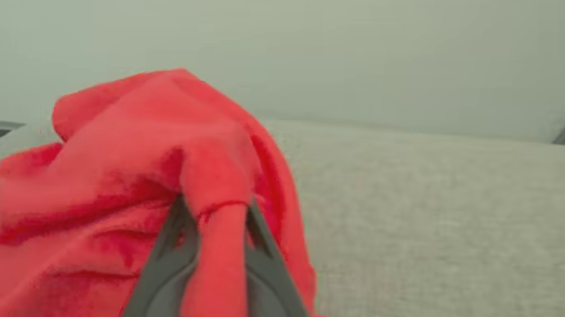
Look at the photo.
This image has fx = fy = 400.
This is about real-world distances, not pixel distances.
The straight-line distance between the spot at 405,208 and the spot at 486,61 is thirty-eight centimetres.
The picture puts the spot at 360,161 at a depth of twenty-seven centimetres.
The distance between the lens and the spot at 383,312 is nineteen centimetres.
Measured from the camera, the spot at 405,208 is twenty-four centimetres away.
In camera coordinates, the spot at 400,25 has a depth of fifty-one centimetres.
